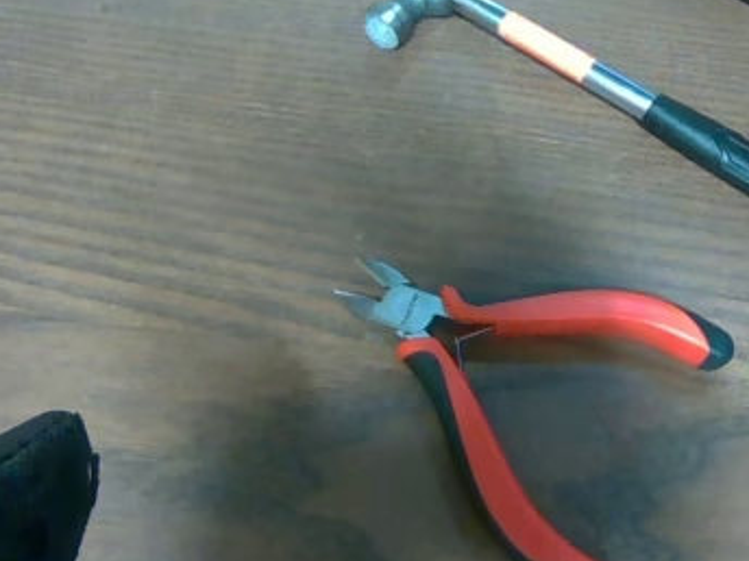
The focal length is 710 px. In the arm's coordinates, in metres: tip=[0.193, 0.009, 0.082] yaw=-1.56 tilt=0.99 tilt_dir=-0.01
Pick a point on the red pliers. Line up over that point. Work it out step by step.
Red pliers: pixel (578, 314)
Going straight down, the gripper lands at: (427, 534)
Gap right in the image ≈ 0.041 m
Gap up in the image ≈ 0.055 m
Image right, in the arm's axes = (cos(yaw), sin(yaw)) = (cos(-1.56), sin(-1.56)) = (0.011, -1.000)
Image up, in the arm's axes = (-sin(yaw), cos(yaw)) = (1.000, 0.011)
Move = gap right · image right + gap up · image up = 0.041 · (0.011, -1.000) + 0.055 · (1.000, 0.011) = (0.055, -0.040) m
Target = tip + move = (0.193, 0.009) + (0.055, -0.040) = (0.248, -0.031) m
Distance to move = √(0.055² + (-0.040)²) = 0.068 m
Lined up already (within 0.02 m)? 0.068 ≥ 0.02, so no
